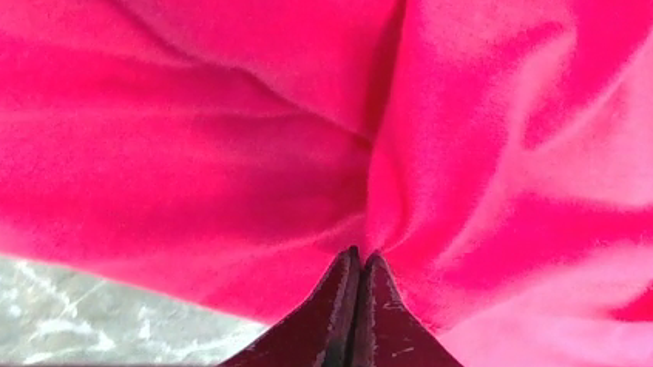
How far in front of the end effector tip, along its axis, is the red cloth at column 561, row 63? I'd say 30 millimetres.
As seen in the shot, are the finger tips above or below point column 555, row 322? The finger tips appear above point column 555, row 322 in the shot.
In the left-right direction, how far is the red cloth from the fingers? Around 45 millimetres to the right.
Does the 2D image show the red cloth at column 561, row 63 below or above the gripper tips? In the 2D image, the red cloth at column 561, row 63 is above the gripper tips.
